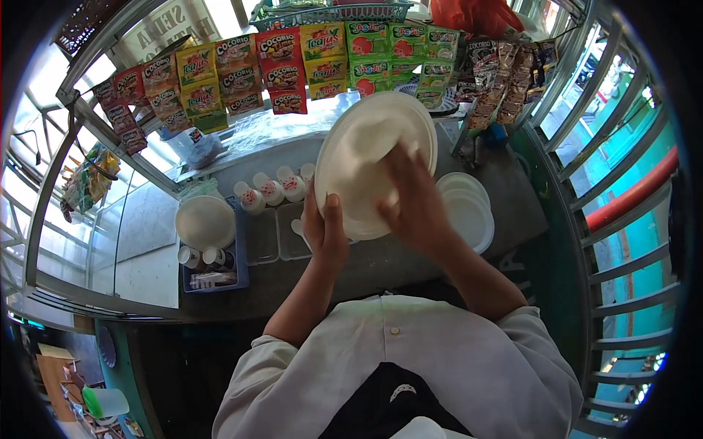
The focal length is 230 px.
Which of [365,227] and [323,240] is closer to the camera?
[323,240]

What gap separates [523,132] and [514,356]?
92.9 cm

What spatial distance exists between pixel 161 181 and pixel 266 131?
1.158 ft

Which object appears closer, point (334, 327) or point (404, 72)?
point (334, 327)

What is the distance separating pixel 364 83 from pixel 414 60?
0.351ft

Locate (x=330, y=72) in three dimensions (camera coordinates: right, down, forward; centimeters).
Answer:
(-2.2, -27.5, 33.5)

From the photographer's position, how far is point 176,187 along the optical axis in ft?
1.81

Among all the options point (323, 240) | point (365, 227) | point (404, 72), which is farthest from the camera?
point (404, 72)

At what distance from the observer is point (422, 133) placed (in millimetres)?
295

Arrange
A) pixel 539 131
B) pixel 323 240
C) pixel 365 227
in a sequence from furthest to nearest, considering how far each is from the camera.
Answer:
1. pixel 539 131
2. pixel 365 227
3. pixel 323 240

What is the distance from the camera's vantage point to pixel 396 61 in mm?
307

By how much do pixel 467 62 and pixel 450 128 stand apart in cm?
41.7

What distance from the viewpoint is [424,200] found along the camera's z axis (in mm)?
269

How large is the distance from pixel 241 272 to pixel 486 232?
2.408 ft

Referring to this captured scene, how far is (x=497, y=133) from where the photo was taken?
0.65m

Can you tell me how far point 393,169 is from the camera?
277 mm

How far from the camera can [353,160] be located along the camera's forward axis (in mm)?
276

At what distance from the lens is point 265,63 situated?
0.964 feet

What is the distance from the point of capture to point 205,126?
13.70 inches

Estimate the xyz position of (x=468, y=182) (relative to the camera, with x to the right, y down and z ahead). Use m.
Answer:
(0.402, -0.141, 0.631)

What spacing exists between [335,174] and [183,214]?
611 mm

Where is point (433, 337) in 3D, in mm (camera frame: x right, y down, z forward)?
(110, 135, 231)
